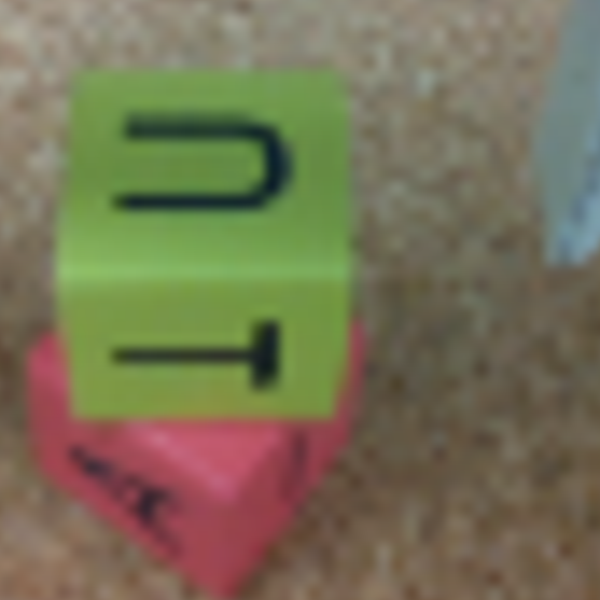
What's the camera depth reading for the red cube seen at [174, 467]? Answer: 19.4 cm
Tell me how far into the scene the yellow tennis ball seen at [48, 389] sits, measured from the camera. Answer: yellow tennis ball not visible
The surface at [132, 174] is how far from the camera? Answer: 17.3 cm
